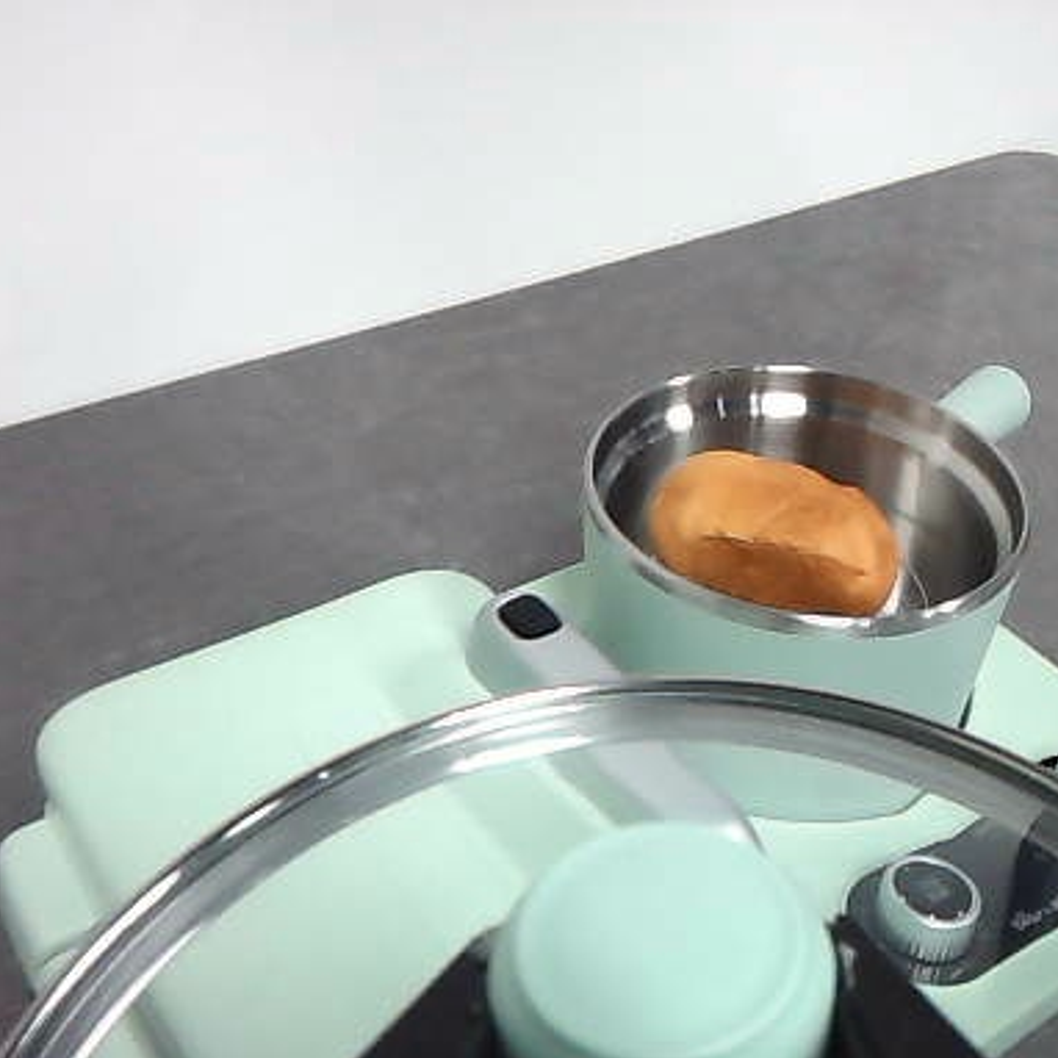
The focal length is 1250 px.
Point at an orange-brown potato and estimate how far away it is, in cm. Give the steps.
Position in the image: (743, 524)
Edge pixels: (653, 502), (898, 563)
Size in pixels = √((898 - 653)² + (563 - 502)²) = 252 px
Real size ≈ 9.0 cm
Distance = focal length · real size / size in pixels = 1250 · 9.0 / 252 = 44.6 cm
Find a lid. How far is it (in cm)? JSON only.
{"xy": [652, 929], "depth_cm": 10.9}
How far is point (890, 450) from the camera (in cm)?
50.1
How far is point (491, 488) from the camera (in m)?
0.665
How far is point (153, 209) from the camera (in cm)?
66.1
